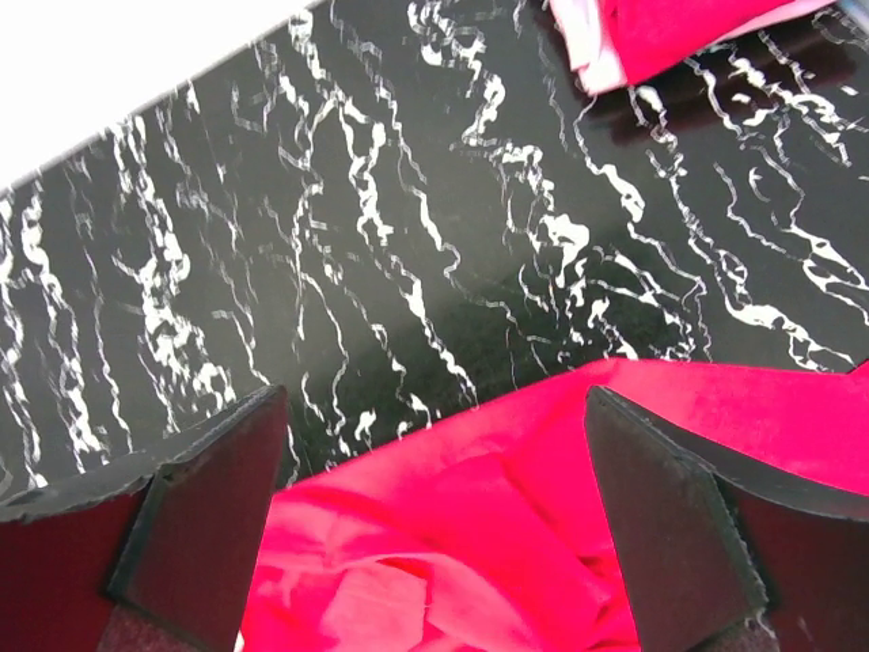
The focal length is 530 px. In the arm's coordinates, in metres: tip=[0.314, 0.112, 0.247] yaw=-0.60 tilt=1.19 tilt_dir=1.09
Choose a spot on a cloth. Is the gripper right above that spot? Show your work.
Cloth: pixel (459, 537)
Where the gripper would land: (532, 456)
Offset right in the image ≈ -0.048 m
Offset up in the image ≈ -0.051 m
Image right, in the arm's axes = (cos(yaw), sin(yaw)) = (cos(-0.60), sin(-0.60)) = (0.825, -0.565)
Image up, in the arm's axes = (-sin(yaw), cos(yaw)) = (0.565, 0.825)
Move = offset right × image right + offset up × image up = -0.048 × (0.825, -0.565) + (-0.051) × (0.565, 0.825) = (-0.068, -0.015) m
Goal = tip + move = (0.314, 0.112) + (-0.068, -0.015) = (0.246, 0.097) m
Distance to move = √((-0.068)² + (-0.015)²) = 0.070 m
Lined up (within 0.02 m)? 0.070 ≥ 0.02, so no
